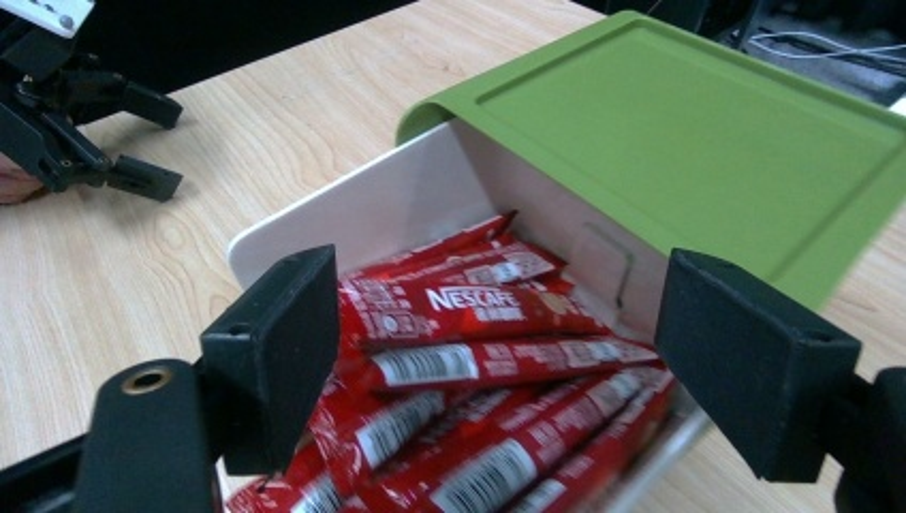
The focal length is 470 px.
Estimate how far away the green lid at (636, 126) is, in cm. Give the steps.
Real size ≈ 13.8 cm
Edges: (493, 70), (880, 223)
Size in the image = √((880 − 493)² + (223 − 70)²) = 416 px
Depth = focal length × real size / size in the image = 470 × 13.8 / 416 = 15.6 cm
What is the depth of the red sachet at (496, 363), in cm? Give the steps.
Real size ≈ 1.4 cm
Edges: (495, 343), (498, 386)
Size in the image = √((498 − 495)² + (386 − 343)²) = 43 px
Depth = focal length × real size / size in the image = 470 × 1.4 / 43 = 15.3 cm
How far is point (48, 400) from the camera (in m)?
0.243
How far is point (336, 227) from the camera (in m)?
0.182
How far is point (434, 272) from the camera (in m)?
0.188
